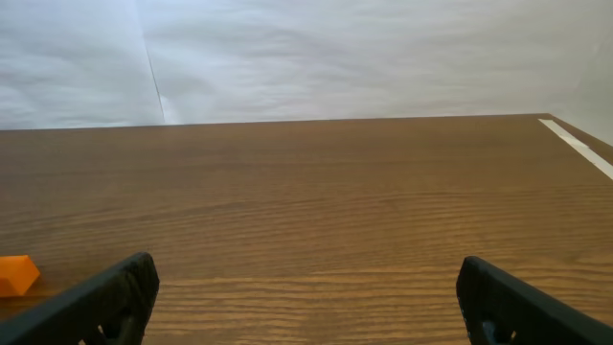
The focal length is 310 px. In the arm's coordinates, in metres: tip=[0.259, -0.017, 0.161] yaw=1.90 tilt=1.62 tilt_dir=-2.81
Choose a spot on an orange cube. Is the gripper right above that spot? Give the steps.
Orange cube: pixel (17, 273)
Going straight down, the gripper lands: below the image
Error right in the image ≈ -0.275 m
Error up in the image ≈ 0.110 m
Image right, in the arm's axes = (cos(yaw), sin(yaw)) = (cos(1.90), sin(1.90)) = (-0.323, 0.946)
Image up, in the arm's axes = (-sin(yaw), cos(yaw)) = (-0.946, -0.323)
Move = error right × image right + error up × image up = -0.275 × (-0.323, 0.946) + 0.110 × (-0.946, -0.323) = (-0.015, -0.296) m
Goal = tip + move = (0.259, -0.017) + (-0.015, -0.296) = (0.244, -0.313) m
Distance to move = √((-0.015)² + (-0.296)²) = 0.296 m
Lined up (within 0.02 m)? 0.296 ≥ 0.02, so no
